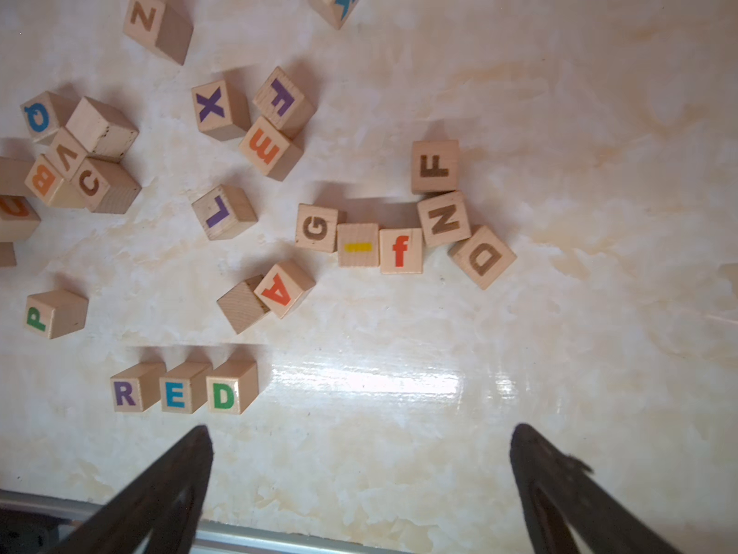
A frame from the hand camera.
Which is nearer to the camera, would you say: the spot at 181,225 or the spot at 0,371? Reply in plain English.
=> The closer one is the spot at 181,225.
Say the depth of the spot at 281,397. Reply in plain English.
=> Depth: 27.3 cm.
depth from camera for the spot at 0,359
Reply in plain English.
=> Estimated at 30.8 cm.
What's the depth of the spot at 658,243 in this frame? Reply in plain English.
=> That's 22.1 cm.
